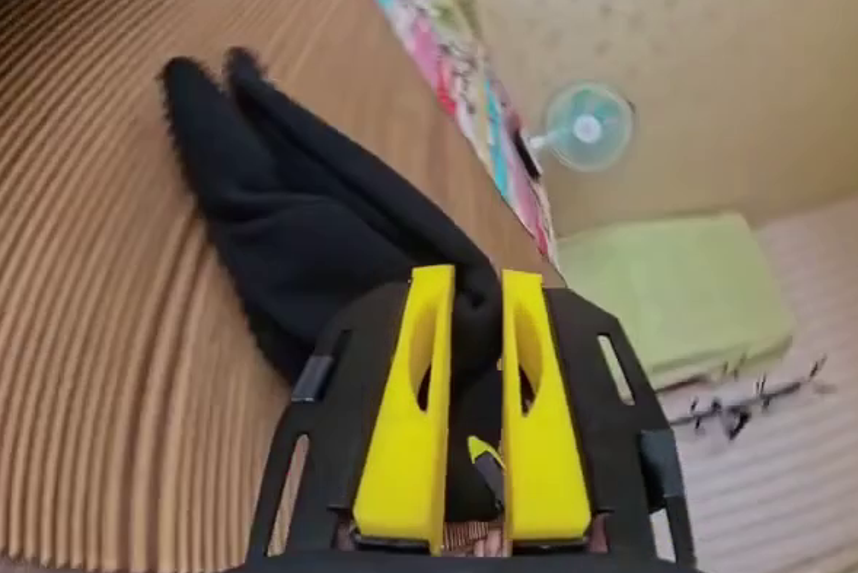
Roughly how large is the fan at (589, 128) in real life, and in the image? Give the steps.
True span ≈ 35.1 cm
Edge pixels: (548, 108), (627, 147)
Span in the image = sqrt((627 - 548)^2 + (147 - 108)^2) = 88 px
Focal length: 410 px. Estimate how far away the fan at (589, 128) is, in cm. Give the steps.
Depth = focal length * true span / span in the image = 410 * 35.1 / 88 = 163.5 cm
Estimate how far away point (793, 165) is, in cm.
207.5
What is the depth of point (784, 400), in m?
2.051
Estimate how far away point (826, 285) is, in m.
2.201
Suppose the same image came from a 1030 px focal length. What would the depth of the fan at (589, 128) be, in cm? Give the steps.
Depth = focal length * true span / span in the image = 1030 * 35.1 / 88 = 410.8 cm
